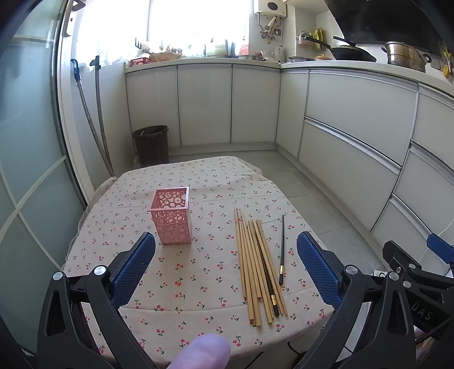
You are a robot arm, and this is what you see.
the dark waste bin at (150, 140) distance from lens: 0.994 meters.
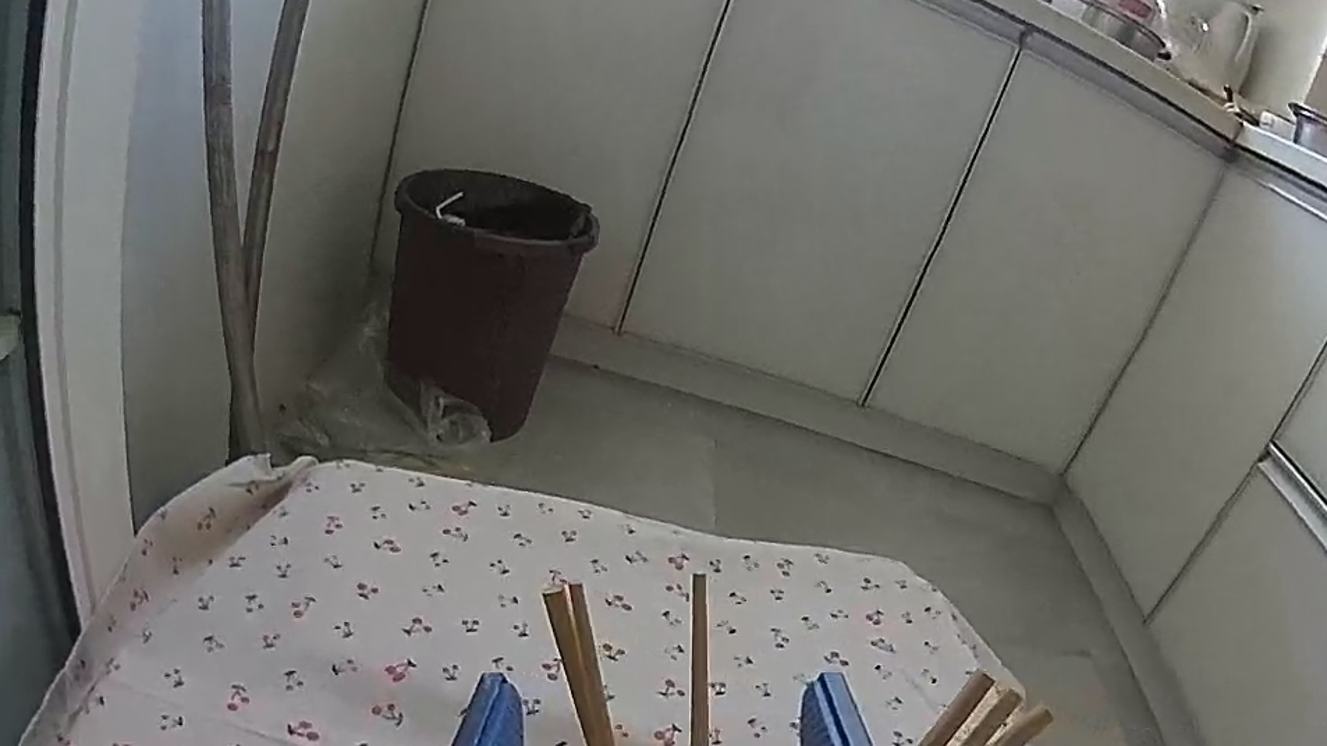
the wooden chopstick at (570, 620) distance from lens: 0.260 meters.
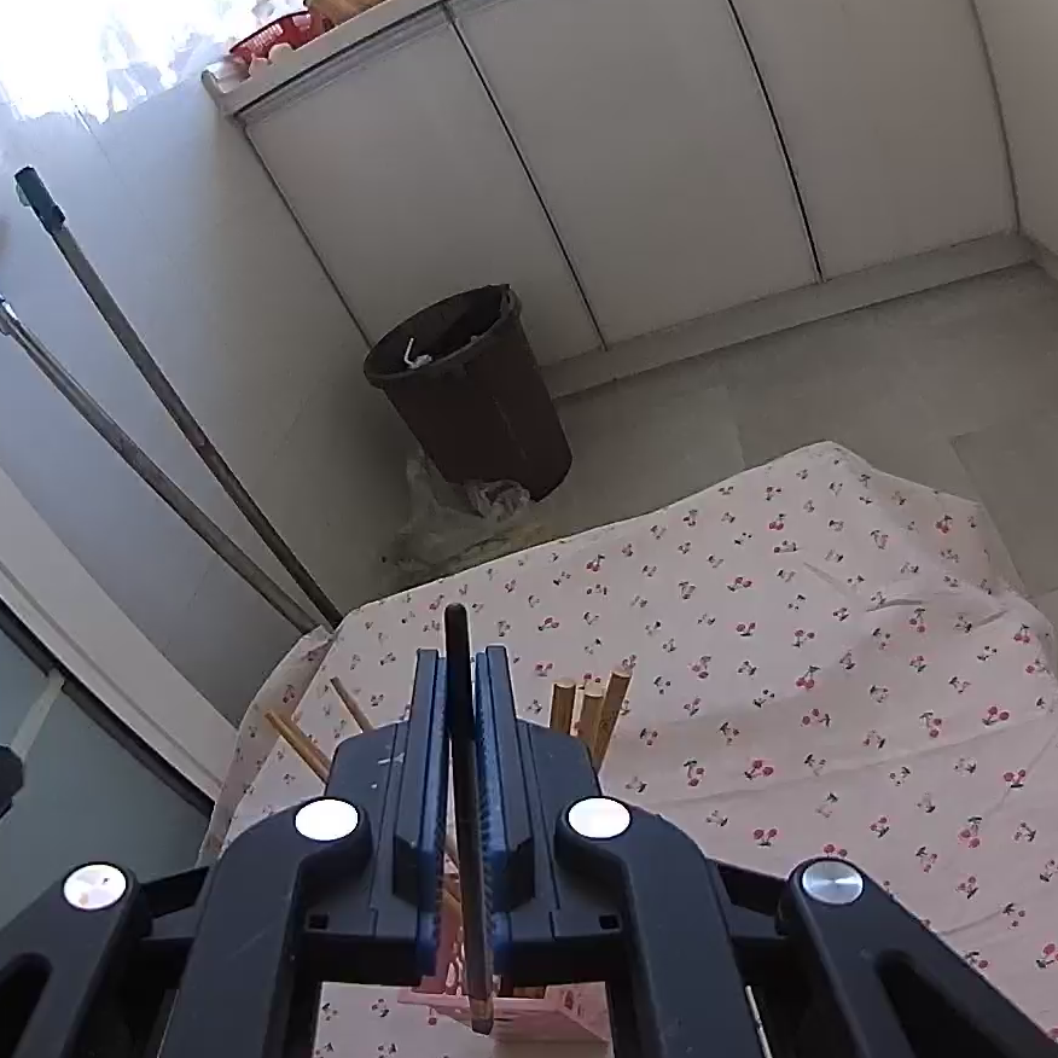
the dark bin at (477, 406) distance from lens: 1.058 meters.
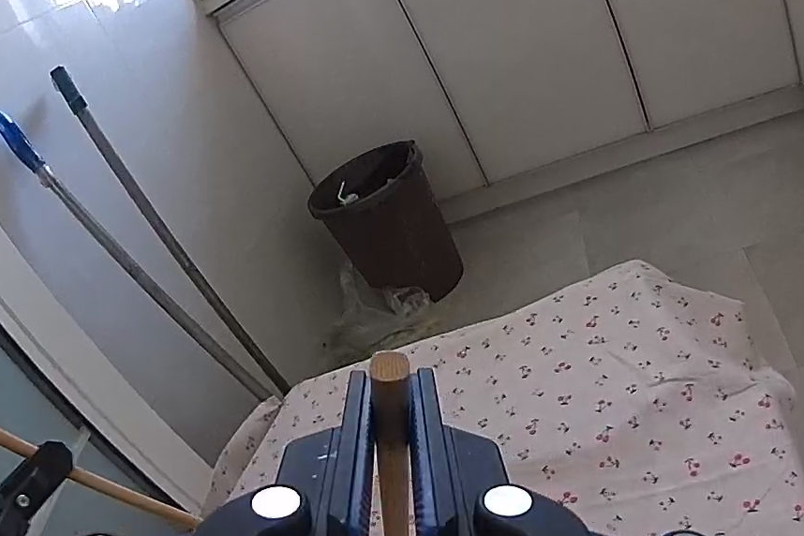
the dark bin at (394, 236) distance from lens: 1.127 meters.
